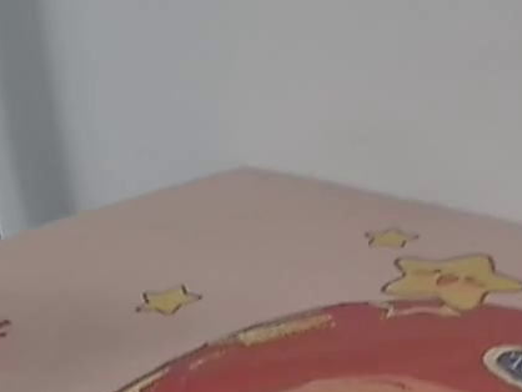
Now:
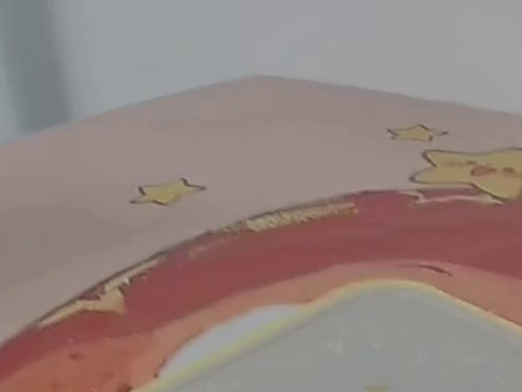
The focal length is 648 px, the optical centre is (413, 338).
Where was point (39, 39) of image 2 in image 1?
[40, 115]
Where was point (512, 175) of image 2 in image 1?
[473, 284]
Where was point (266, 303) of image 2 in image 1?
out of view
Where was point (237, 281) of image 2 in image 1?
out of view
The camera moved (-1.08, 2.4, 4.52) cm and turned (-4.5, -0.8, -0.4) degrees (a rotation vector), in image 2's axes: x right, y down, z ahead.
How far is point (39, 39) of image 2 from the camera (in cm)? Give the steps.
Match in image 1: (40, 115)
Lens distortion: too large to triangulate
Estimated depth ≈ 83.5 cm
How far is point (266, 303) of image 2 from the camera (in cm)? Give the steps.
Match in image 1: out of view, so can't triangulate
Estimated depth ≈ 22.1 cm
